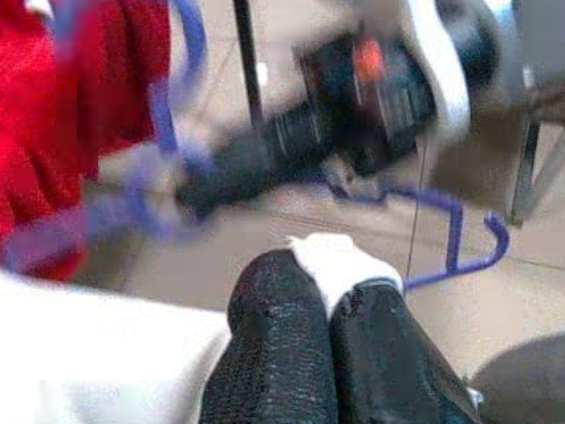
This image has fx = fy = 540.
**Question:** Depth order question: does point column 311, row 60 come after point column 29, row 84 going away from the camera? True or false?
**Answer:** false

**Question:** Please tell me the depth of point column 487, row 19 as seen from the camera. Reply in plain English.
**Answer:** 8.3 inches, roughly.

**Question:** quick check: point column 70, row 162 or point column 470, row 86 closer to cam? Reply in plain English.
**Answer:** Point column 470, row 86 is closest.

